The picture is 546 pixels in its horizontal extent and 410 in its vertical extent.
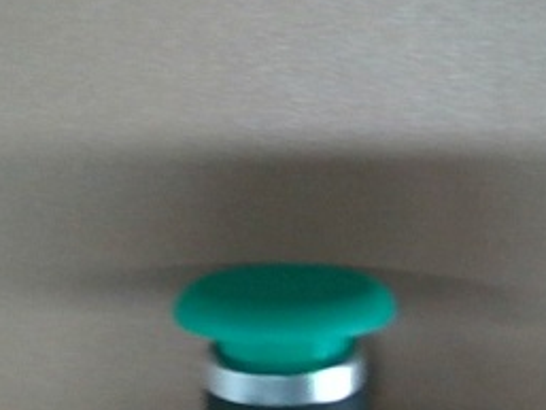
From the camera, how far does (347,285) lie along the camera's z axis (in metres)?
0.147

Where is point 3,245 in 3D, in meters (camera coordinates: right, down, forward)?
(-0.055, 0.009, 0.171)

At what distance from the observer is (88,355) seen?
0.170 metres

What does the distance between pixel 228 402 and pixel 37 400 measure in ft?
0.178

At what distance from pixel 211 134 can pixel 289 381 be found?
53mm

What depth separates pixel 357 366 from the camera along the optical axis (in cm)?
14.0

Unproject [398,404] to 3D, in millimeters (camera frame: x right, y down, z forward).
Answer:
(25, 40, 161)

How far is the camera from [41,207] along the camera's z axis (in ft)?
0.555

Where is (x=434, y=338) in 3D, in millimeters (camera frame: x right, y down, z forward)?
(32, 27, 160)

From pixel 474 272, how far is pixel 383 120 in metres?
0.034

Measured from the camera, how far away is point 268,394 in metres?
0.136

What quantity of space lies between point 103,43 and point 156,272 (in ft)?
0.150

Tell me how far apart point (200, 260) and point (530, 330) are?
66mm

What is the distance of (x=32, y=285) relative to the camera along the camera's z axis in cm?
17.1

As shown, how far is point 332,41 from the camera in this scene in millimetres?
158

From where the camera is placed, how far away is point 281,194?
0.162m

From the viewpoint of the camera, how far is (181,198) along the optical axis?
0.541ft

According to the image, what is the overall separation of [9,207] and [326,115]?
0.067m
